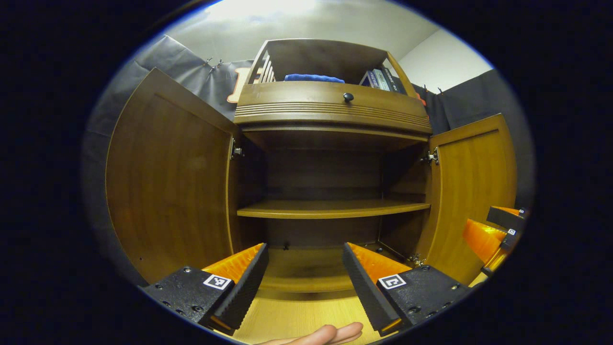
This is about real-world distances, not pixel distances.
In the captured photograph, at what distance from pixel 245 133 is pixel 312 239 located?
582mm

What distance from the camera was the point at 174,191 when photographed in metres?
0.151

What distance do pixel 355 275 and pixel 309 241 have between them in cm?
62.8

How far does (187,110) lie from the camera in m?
0.160

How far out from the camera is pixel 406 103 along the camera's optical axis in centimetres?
32.9

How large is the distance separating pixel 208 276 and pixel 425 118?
572 millimetres

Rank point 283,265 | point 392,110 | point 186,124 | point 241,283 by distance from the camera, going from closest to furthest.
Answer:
point 241,283 < point 186,124 < point 392,110 < point 283,265

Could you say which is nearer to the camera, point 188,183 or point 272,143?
point 188,183

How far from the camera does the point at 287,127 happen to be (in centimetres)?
33.3

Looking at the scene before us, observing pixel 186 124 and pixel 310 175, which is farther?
pixel 310 175

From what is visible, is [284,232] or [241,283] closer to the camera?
[241,283]

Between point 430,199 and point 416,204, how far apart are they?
51 mm

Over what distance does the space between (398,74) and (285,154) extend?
2.122 feet

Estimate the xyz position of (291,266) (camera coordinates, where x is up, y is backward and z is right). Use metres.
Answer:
(-0.384, -0.481, -0.049)

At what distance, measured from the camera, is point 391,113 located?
326 mm

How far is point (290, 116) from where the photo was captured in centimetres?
32.2

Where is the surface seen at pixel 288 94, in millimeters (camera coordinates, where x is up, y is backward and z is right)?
(231, -330, -41)

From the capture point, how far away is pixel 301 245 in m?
0.665

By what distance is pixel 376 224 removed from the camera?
656mm

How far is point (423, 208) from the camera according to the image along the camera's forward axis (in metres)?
0.324

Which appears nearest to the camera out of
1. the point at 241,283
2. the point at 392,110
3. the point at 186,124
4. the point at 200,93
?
the point at 241,283

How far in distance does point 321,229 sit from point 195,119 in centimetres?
66.2

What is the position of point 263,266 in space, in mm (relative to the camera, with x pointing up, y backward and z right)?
(-100, -122, -40)
